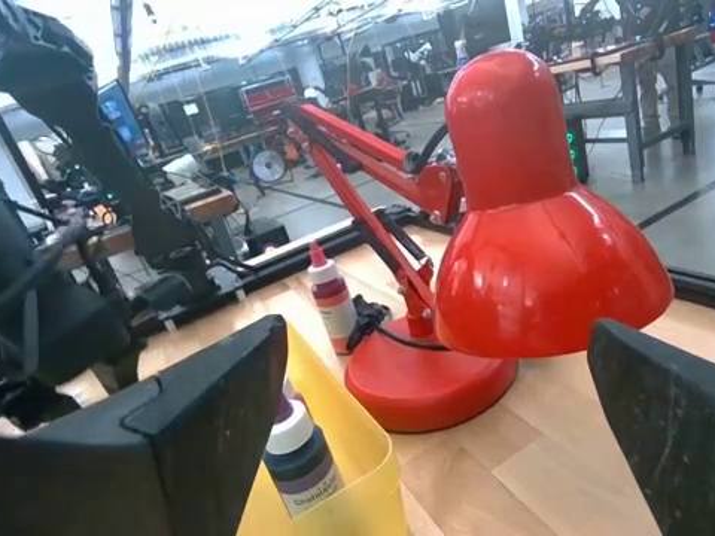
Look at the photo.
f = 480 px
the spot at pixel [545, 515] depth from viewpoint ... 1 ft
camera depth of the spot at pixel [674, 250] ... 7 ft
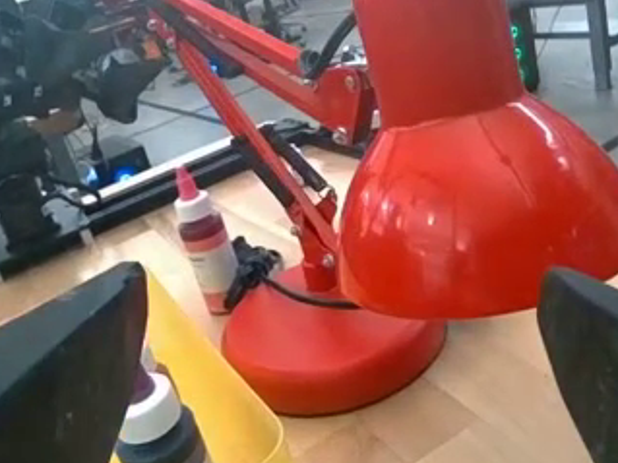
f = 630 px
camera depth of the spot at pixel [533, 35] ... 12 ft
